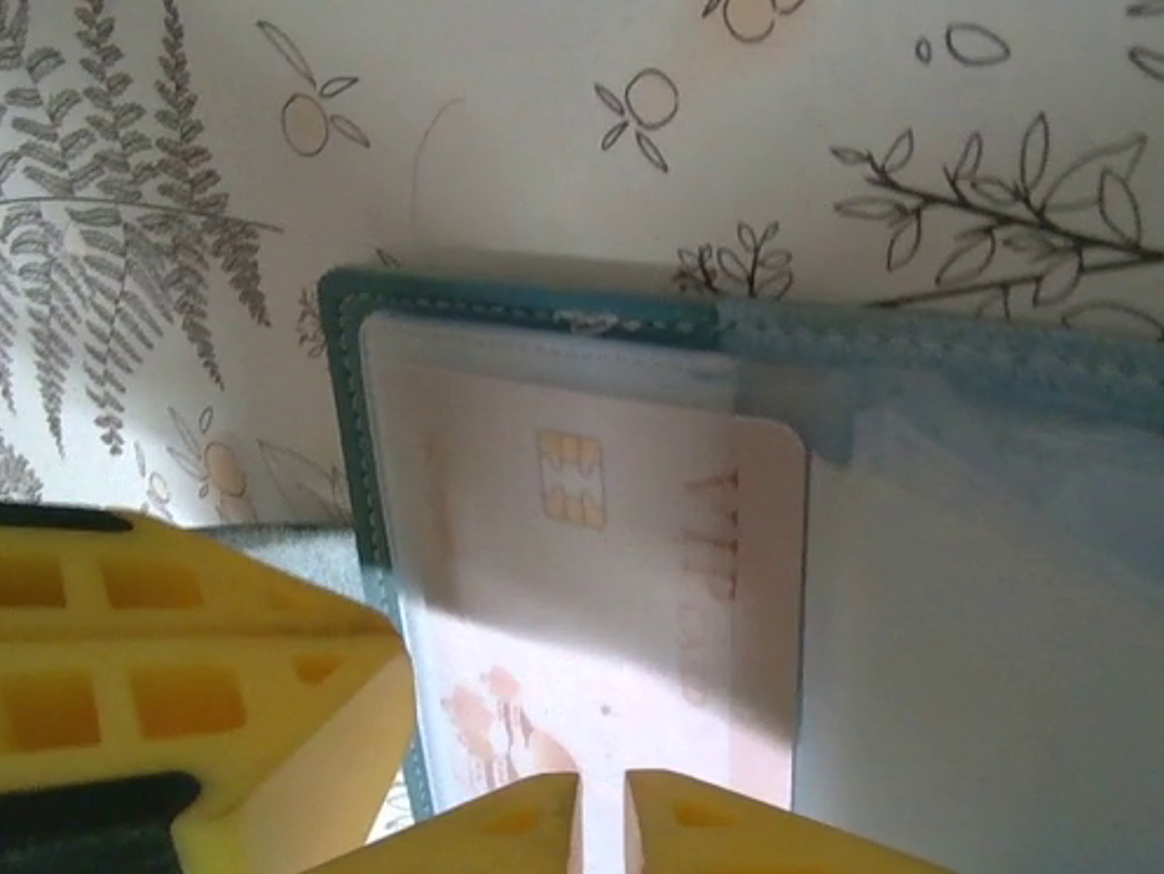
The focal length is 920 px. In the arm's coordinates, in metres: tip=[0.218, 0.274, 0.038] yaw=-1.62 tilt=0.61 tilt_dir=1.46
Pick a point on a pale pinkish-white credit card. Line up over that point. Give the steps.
Pale pinkish-white credit card: at (598, 551)
Where the gripper would land: (706, 699)
Offset right in the picture: about -0.015 m
Offset up in the picture: about 0.016 m
Picture right, in the arm's axes = (cos(yaw), sin(yaw)) = (cos(-1.62), sin(-1.62)) = (-0.049, -0.999)
Picture up, in the arm's axes = (-sin(yaw), cos(yaw)) = (0.999, -0.049)
Move = offset right * picture right + offset up * picture up = -0.015 * (-0.049, -0.999) + 0.016 * (0.999, -0.049) = (0.017, 0.014) m
Goal = tip + move = (0.218, 0.274) + (0.017, 0.014) = (0.235, 0.288) m
Length of the move = sqrt(0.017^2 + 0.014^2) = 0.022 m
Lined up to begin with (within 0.02 m)? 0.022 >= 0.02, so no
